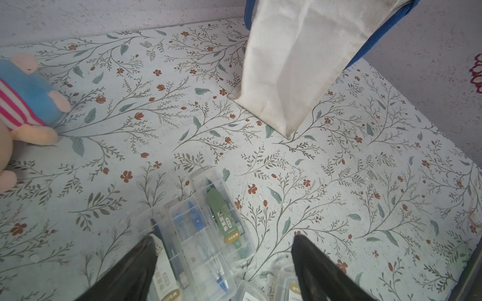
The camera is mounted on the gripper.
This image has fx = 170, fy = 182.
The camera sees the canvas bag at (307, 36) at a depth of 8.5 inches.
Lining my fingers up with the plush doll takes a sideways move of 10.0 inches left.
The off-center distance of the canvas bag from the gripper centerline is 3.9 inches right.
The up/down move of the end effector in its own frame that lines it up with the plush doll is 1.4 inches up.
Counting only the direction the gripper points, the plush doll is ahead of the jaw tips by 6.1 inches.
